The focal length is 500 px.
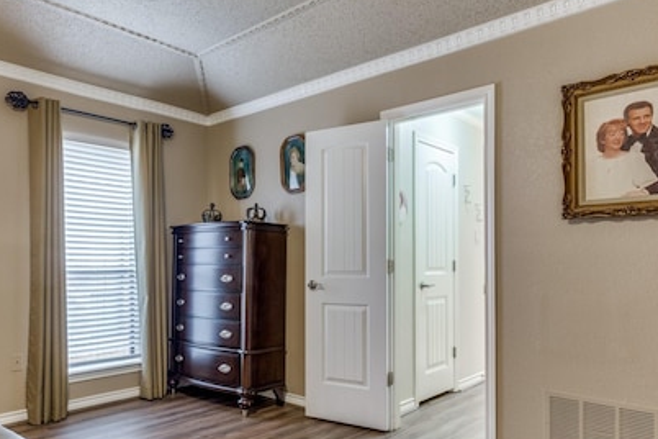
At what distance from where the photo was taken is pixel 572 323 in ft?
9.25

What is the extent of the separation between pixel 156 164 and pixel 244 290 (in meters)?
1.42

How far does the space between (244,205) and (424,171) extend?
1.60 metres

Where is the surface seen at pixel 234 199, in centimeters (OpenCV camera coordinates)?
(-89, -18, 465)

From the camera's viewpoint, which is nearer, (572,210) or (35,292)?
(572,210)

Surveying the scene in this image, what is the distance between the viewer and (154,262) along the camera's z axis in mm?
4177

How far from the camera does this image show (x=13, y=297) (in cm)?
337

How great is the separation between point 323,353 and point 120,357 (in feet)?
5.83

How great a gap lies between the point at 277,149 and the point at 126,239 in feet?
4.98

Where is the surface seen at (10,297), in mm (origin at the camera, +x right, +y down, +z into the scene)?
(-2293, 556, 3357)

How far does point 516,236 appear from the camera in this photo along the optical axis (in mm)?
3055

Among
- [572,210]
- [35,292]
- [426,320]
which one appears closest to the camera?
[572,210]

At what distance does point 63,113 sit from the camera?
3.78 meters

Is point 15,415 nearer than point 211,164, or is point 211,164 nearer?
point 15,415

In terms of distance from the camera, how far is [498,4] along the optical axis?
123 inches

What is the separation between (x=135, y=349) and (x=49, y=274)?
107 cm

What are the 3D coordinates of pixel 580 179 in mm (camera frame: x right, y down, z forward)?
(1320, -201, 2852)

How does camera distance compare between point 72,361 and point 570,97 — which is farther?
point 72,361

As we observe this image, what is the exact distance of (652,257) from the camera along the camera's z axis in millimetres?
2644

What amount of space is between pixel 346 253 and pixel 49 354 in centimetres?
229

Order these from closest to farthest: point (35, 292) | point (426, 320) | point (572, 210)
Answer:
point (572, 210) → point (35, 292) → point (426, 320)

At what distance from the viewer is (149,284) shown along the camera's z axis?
4.13 m

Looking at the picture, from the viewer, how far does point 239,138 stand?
4665 millimetres
